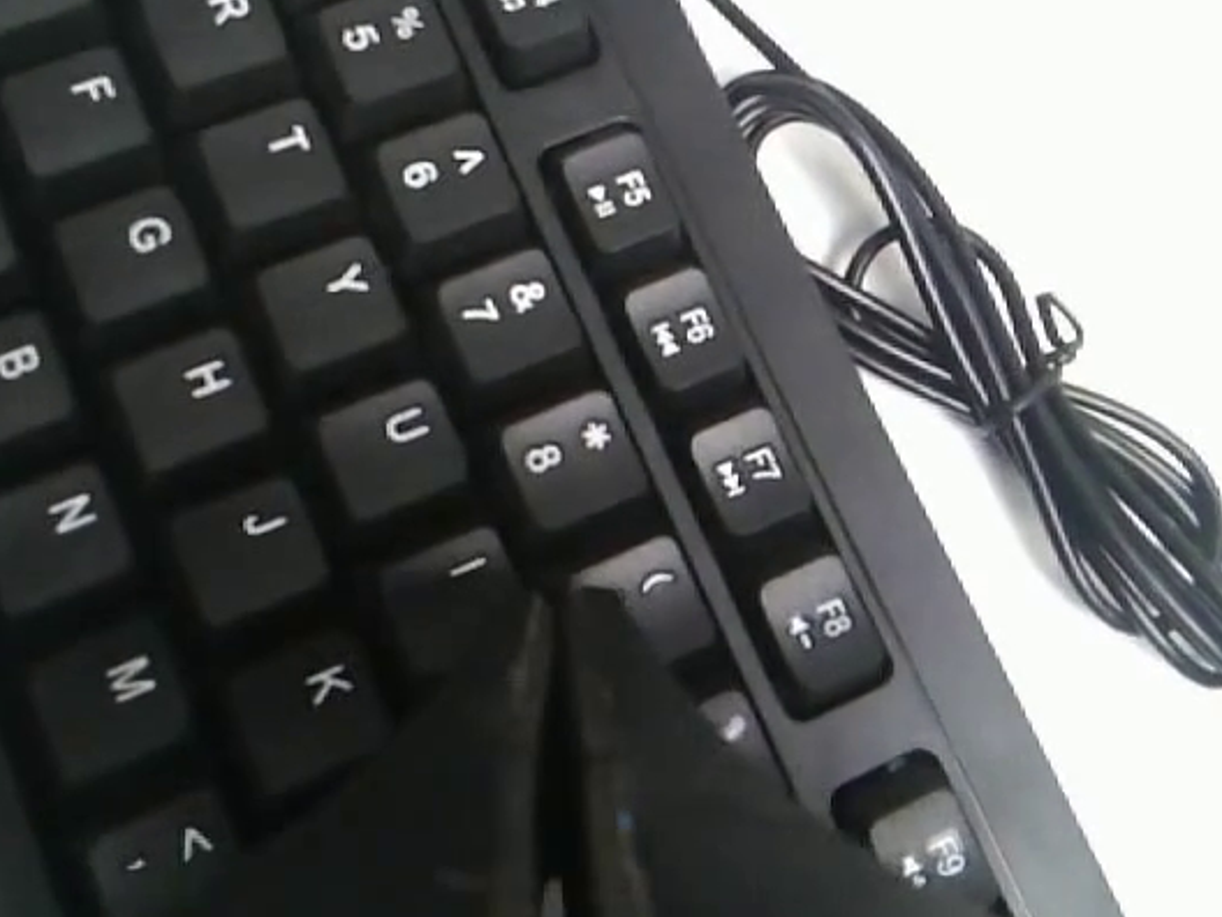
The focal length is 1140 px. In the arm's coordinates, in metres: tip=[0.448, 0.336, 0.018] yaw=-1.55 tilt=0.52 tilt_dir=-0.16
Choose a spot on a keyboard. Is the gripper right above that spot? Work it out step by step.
Keyboard: pixel (151, 343)
Where the gripper would land: (544, 723)
Offset right in the image ≈ -0.047 m
Offset up in the image ≈ 0.043 m
Image right, in the arm's axes = (cos(yaw), sin(yaw)) = (cos(-1.55), sin(-1.55)) = (0.021, -1.000)
Image up, in the arm's axes = (-sin(yaw), cos(yaw)) = (1.000, 0.021)
Move = offset right * image right + offset up * image up = -0.047 * (0.021, -1.000) + 0.043 * (1.000, 0.021) = (0.042, 0.048) m
New position = tip + move = (0.448, 0.336) + (0.042, 0.048) = (0.490, 0.384) m
Length of the move = sqrt(0.042^2 + 0.048^2) = 0.064 m
Lined up (within 0.02 m)? 0.064 >= 0.02, so no
